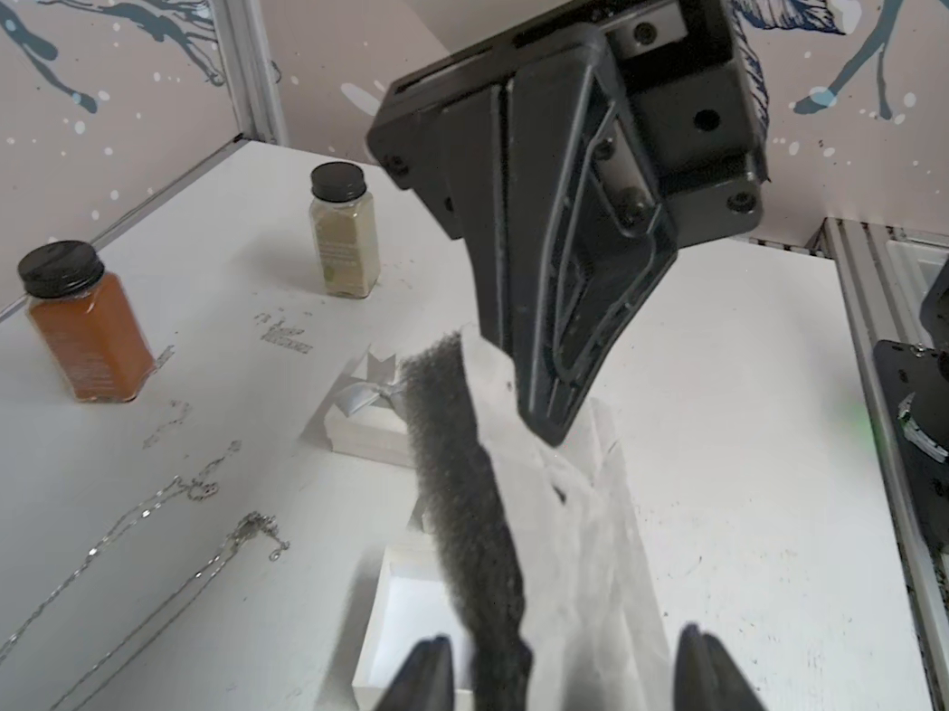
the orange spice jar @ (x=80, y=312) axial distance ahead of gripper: 28.9 cm
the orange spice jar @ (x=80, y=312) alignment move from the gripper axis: left: 31.0 cm; down: 8.9 cm
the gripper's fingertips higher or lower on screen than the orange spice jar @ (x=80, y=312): lower
